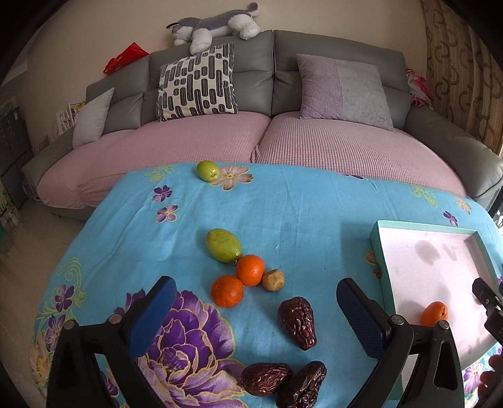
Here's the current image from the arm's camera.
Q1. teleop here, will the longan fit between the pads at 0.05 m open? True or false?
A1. true

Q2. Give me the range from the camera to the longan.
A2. about 0.20 m

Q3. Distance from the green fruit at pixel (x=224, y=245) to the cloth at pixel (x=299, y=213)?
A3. about 0.13 m

